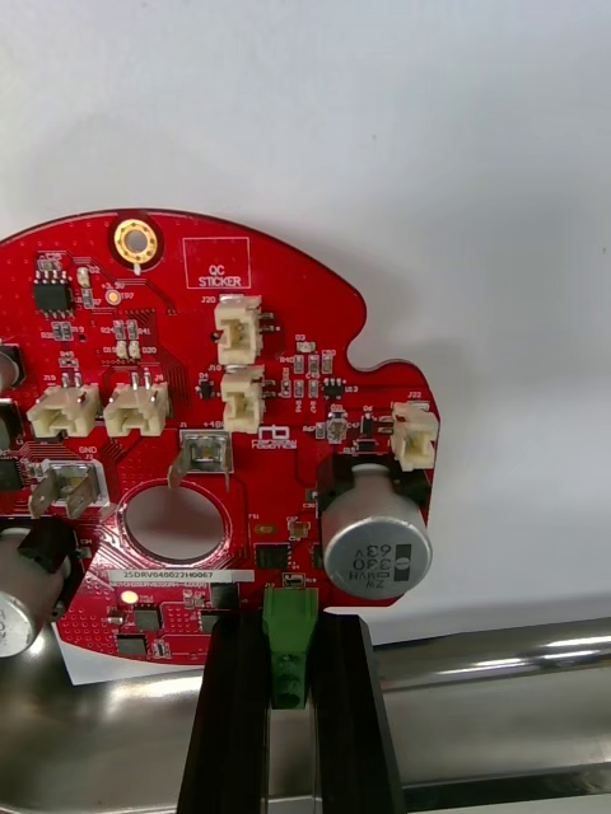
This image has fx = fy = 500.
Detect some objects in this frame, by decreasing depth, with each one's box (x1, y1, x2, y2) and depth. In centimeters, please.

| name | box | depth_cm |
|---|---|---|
| shiny metal tray | [0, 619, 611, 814] | 12.2 |
| red circuit board | [0, 210, 438, 664] | 7.9 |

